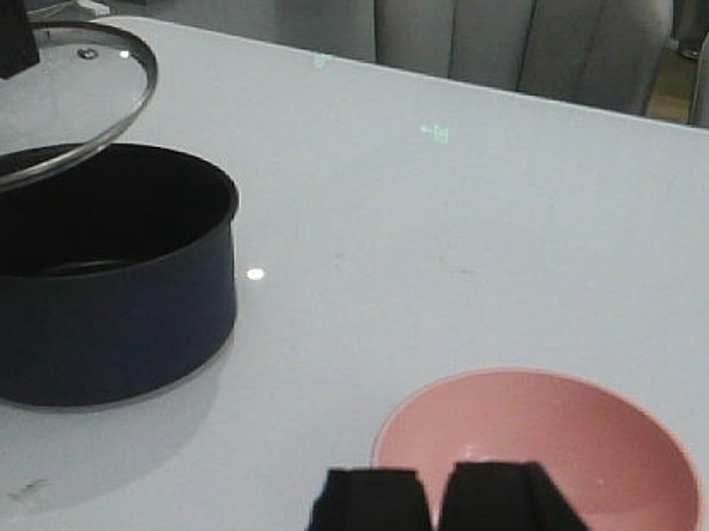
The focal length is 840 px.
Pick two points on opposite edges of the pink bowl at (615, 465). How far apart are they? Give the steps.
Physical size ≈ 13.1 cm
Opposite edges: (393, 415), (702, 510)
Size in pixels = sqrt((702 - 393)^2 + (510 - 415)^2) = 323 px
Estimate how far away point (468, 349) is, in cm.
51.8
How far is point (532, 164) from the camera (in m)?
0.772
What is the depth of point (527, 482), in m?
0.104
